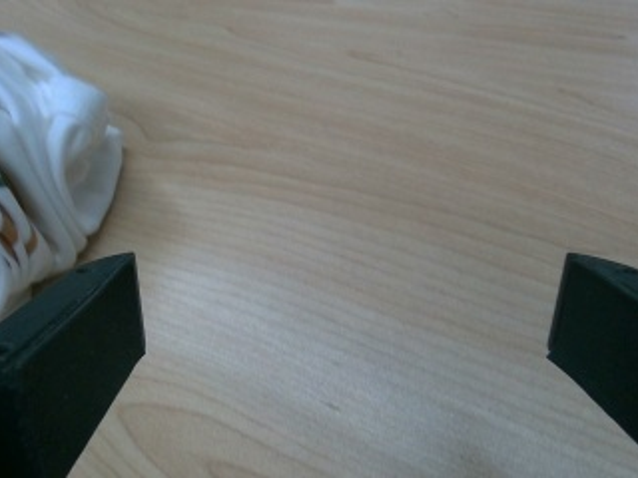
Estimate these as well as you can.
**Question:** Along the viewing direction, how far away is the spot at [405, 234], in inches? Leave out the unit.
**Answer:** 7.2

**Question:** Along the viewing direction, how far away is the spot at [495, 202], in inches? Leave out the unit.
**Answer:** 7.4

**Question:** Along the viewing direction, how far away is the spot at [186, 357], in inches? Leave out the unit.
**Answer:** 6.4

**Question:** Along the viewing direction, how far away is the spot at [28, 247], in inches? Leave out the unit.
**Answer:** 6.1

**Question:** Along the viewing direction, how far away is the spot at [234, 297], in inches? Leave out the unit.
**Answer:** 6.9

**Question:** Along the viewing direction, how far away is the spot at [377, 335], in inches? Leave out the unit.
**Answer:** 6.3

